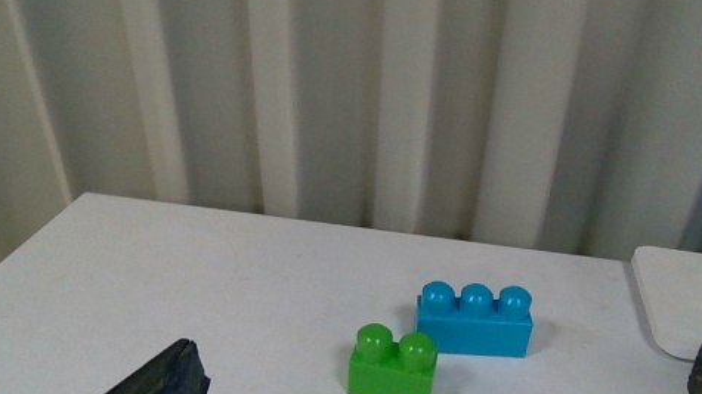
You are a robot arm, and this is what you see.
Q: sideways and vertical correction to aim the gripper at the green block at (390, 372)? I need it in mm. Digits only. Count right and up as positive.
A: (-5, -228)
Q: Along the line the hand is pointing, how far ahead of the fingertips does the green block at (390, 372) lie? I need it in mm. Digits only.
A: 254
